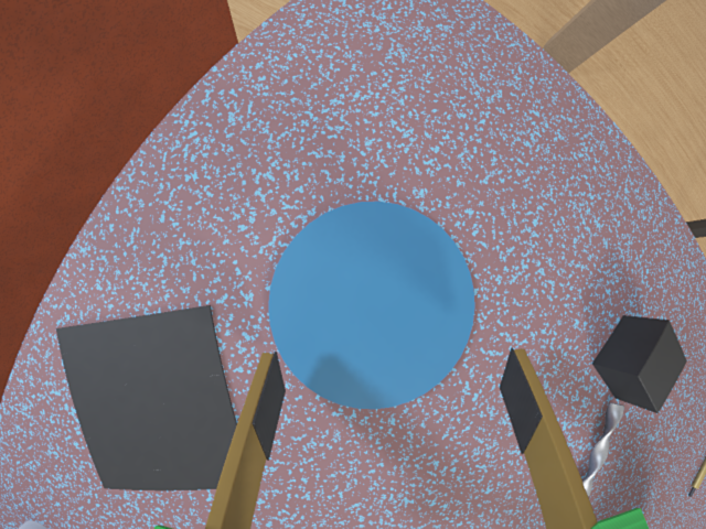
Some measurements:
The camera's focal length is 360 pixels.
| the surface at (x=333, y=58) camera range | 17.5 cm |
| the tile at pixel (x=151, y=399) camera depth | 15.5 cm |
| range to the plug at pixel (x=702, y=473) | 19.7 cm |
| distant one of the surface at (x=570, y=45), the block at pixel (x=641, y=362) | the surface at (x=570, y=45) |
